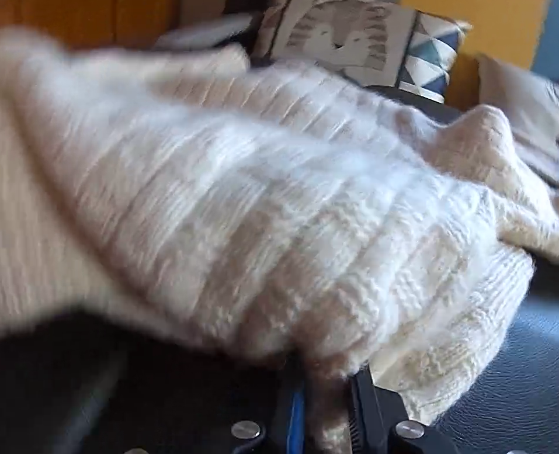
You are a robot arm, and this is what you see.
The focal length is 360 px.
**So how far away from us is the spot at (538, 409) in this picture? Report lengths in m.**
That's 0.117 meters.

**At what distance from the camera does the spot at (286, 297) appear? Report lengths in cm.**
About 10.2 centimeters from the camera.

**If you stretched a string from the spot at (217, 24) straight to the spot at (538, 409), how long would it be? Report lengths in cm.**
About 92.9 centimeters apart.

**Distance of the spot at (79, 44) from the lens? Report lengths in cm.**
Its depth is about 93.6 centimeters.

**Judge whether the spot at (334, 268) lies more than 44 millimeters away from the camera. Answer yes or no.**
Yes

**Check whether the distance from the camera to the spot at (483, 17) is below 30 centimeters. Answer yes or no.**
No

